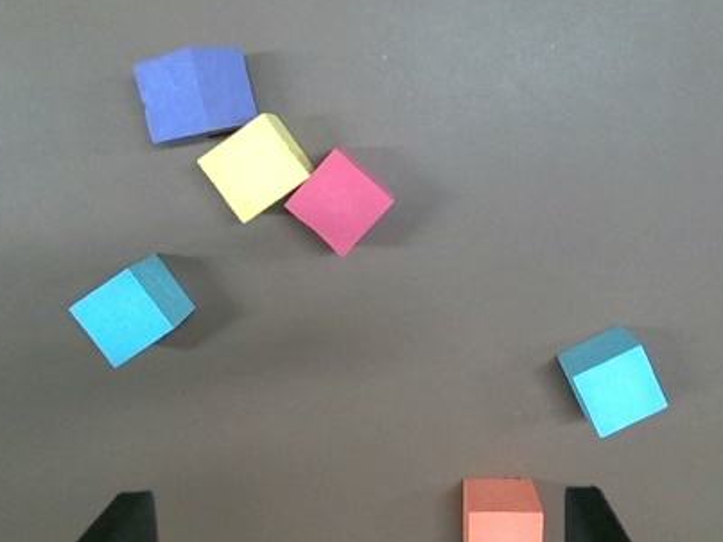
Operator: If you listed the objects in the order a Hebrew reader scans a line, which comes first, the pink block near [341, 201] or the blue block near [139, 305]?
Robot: The pink block.
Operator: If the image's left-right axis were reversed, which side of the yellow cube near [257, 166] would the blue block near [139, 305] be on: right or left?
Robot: Right.
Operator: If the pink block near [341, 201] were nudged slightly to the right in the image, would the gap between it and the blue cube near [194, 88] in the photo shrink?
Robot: No.
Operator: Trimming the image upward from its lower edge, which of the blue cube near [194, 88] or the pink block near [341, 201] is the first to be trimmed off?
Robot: The pink block.
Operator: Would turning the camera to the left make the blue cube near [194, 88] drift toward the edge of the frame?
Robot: No.
